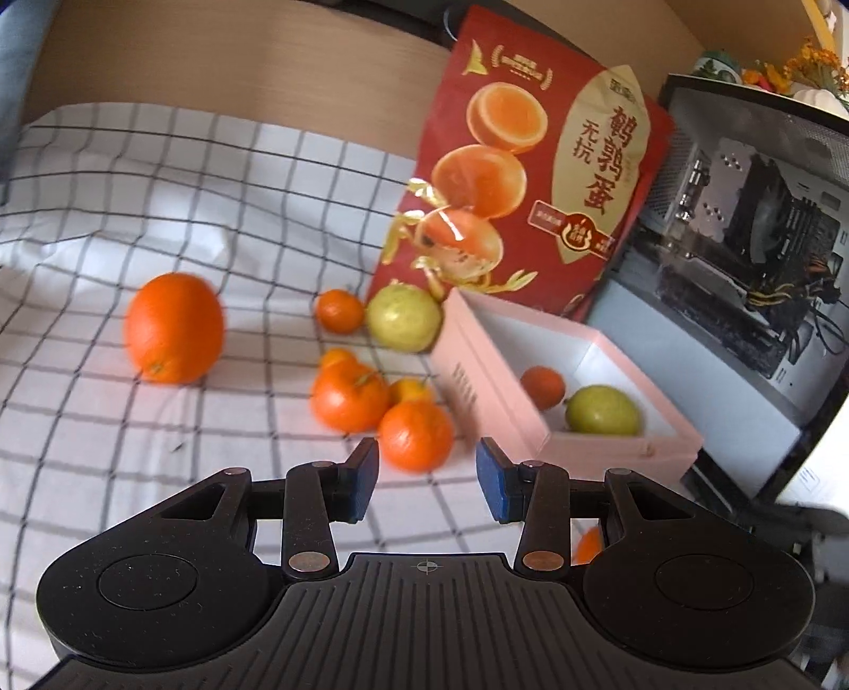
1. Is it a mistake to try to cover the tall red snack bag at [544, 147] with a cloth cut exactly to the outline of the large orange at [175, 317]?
Yes.
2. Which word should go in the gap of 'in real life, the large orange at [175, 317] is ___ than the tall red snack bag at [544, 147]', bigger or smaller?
Smaller.
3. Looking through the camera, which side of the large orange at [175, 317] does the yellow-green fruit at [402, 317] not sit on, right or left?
Left.
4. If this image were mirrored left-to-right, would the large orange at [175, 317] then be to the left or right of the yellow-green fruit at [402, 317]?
Right.
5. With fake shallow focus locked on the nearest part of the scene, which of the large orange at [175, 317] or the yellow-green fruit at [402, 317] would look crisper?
The large orange.
